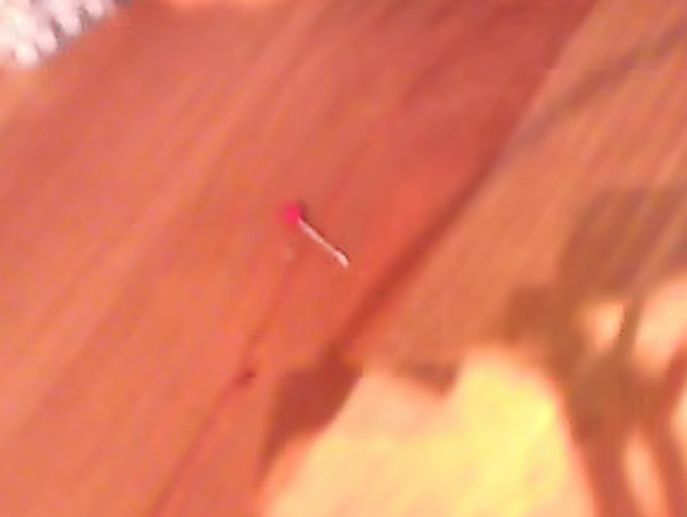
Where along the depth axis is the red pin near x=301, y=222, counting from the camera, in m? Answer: 0.210
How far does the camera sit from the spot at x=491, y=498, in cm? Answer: 18.7
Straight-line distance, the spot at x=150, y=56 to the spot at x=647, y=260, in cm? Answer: 10.6
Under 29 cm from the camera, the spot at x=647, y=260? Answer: Yes
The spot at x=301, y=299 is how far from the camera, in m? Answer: 0.205
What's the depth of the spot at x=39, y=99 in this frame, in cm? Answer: 22.5
